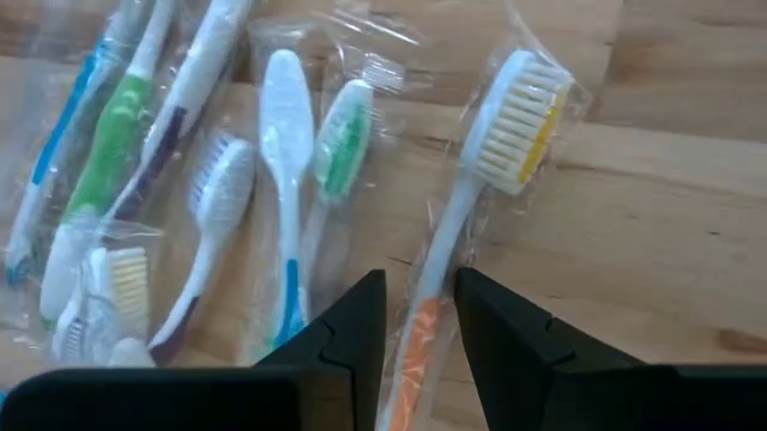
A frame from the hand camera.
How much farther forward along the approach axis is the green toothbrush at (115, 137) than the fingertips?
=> 3.2cm
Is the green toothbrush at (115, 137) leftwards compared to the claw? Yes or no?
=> Yes
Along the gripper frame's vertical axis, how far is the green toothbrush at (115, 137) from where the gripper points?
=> Up 3.5cm
